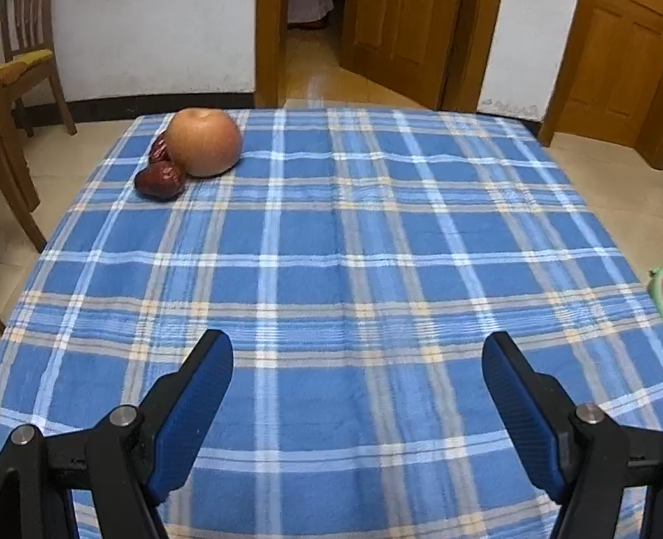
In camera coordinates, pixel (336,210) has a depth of 33.8 centimeters.
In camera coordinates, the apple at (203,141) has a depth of 33.1 centimeters.
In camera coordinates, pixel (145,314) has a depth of 25.4 centimeters.
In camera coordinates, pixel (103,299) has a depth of 25.9 centimeters.
